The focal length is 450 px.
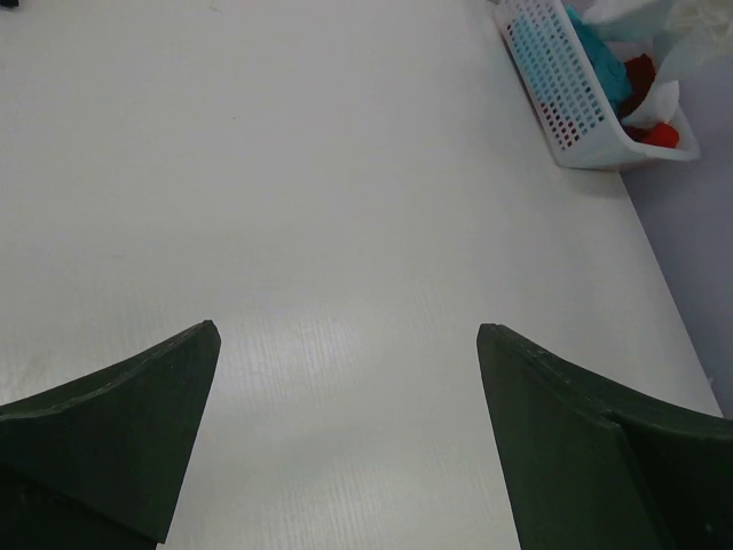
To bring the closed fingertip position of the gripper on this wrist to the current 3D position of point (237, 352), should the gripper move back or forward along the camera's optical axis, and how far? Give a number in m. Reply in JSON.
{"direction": "forward", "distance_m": 0.152}

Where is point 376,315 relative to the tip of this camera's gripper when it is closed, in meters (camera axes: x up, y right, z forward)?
(-0.010, 0.012, 0.224)

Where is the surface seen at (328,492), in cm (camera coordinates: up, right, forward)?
(-14.3, -2.8, 30.1)

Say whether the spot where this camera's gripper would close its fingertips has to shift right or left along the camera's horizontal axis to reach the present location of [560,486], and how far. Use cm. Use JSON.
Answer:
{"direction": "right", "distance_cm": 4.5}

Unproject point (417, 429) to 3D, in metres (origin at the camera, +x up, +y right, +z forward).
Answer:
(-0.118, 0.038, 0.356)

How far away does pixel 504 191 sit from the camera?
0.540 metres

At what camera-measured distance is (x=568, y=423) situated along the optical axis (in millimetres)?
86

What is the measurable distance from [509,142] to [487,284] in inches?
9.13

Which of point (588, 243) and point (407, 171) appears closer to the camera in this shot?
point (407, 171)

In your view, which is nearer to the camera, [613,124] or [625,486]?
[625,486]

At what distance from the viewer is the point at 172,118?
33.8cm

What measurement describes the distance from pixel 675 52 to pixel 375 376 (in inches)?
23.31

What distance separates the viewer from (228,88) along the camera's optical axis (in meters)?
0.375

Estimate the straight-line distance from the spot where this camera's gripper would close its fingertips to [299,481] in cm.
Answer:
18.8

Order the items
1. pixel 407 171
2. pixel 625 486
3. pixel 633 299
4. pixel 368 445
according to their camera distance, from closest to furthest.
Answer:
pixel 625 486 → pixel 368 445 → pixel 407 171 → pixel 633 299

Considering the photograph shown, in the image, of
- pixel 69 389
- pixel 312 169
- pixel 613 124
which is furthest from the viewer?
pixel 613 124

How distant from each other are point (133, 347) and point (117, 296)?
3.4 centimetres

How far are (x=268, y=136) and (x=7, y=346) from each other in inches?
9.37

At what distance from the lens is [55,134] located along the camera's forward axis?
28.8 cm

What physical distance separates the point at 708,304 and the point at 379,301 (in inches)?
24.27

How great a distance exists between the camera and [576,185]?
2.127 feet

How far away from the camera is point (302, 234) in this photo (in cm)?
36.3

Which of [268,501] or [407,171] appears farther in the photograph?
[407,171]

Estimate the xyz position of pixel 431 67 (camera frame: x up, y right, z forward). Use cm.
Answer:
(26.4, 7.6, 55.1)

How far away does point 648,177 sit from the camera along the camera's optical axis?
2.480ft

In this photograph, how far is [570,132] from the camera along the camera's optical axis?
0.605m

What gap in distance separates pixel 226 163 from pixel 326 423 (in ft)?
0.694
